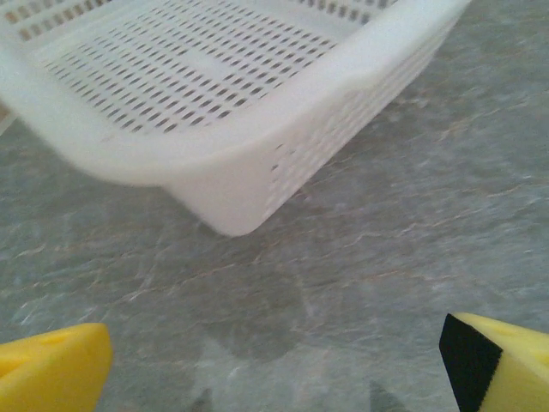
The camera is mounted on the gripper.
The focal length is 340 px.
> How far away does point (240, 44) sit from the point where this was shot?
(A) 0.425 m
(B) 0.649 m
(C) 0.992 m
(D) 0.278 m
D
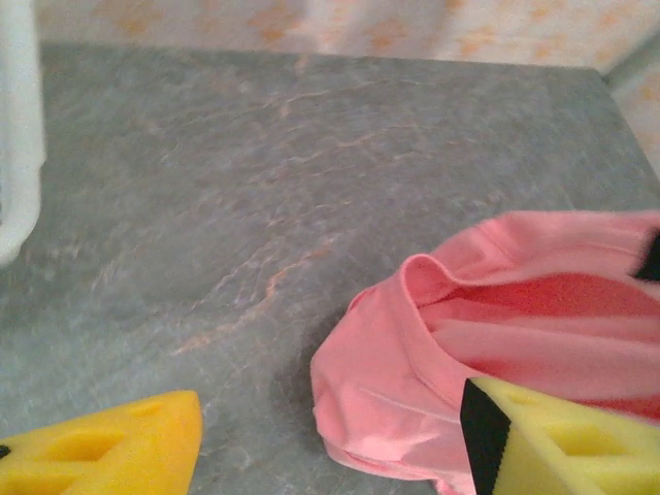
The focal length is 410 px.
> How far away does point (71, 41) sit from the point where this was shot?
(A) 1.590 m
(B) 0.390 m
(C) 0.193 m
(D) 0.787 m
B
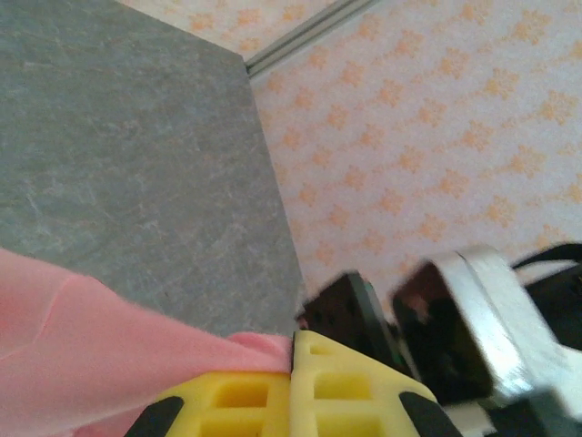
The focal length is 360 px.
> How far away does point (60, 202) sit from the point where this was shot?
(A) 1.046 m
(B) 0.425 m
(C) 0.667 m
B
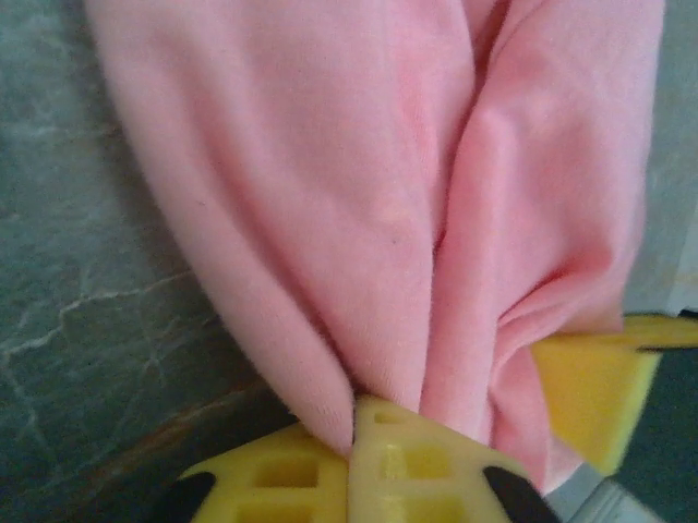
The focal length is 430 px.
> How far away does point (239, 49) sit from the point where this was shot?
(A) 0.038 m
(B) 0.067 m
B
